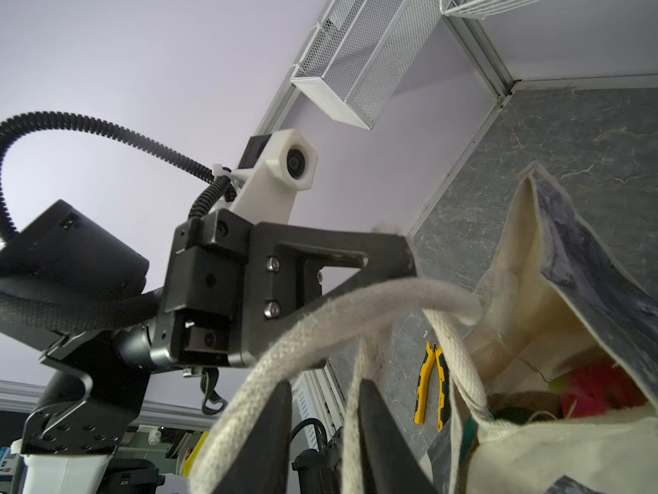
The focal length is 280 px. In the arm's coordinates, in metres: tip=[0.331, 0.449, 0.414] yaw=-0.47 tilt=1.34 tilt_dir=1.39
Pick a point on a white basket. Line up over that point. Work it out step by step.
White basket: pixel (359, 86)
Where the gripper would land: (616, 464)
Gap right in the picture ≈ -0.001 m
Gap up in the picture ≈ 0.363 m
Picture right, in the arm's axes = (cos(yaw), sin(yaw)) = (cos(-0.47), sin(-0.47)) = (0.892, -0.453)
Picture up, in the arm's axes = (-sin(yaw), cos(yaw)) = (0.453, 0.892)
Move = gap right × picture right + gap up × picture up = -0.001 × (0.892, -0.453) + 0.363 × (0.453, 0.892) = (0.164, 0.324) m
New position = tip + move = (0.331, 0.449) + (0.164, 0.324) = (0.495, 0.773) m
Distance to move = √(0.164² + 0.324²) = 0.363 m
Lined up before the move (within 0.02 m)? 0.363 ≥ 0.02, so no
